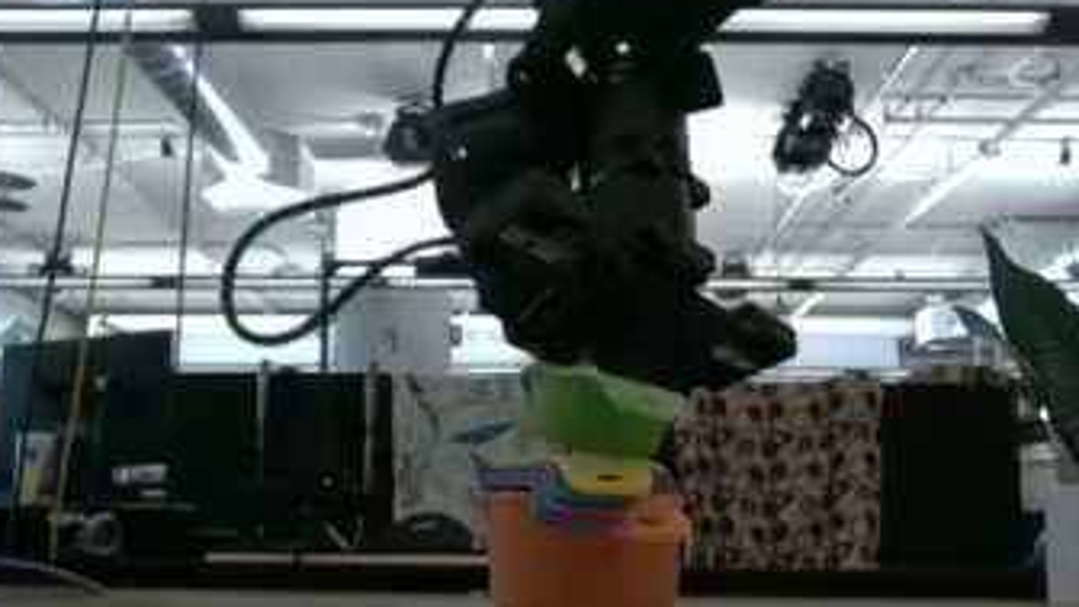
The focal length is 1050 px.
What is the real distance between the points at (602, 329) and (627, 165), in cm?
8.1
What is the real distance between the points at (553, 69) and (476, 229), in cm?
14.0
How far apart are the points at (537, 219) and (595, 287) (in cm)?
3.8
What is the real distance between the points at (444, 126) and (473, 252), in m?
0.12
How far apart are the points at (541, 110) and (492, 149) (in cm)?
3.4
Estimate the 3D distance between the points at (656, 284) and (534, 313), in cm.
8.9
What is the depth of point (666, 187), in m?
0.49
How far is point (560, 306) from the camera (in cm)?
47.0
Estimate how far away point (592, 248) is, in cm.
46.9
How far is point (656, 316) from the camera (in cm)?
45.3
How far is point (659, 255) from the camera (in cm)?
49.1
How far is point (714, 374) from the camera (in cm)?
55.9
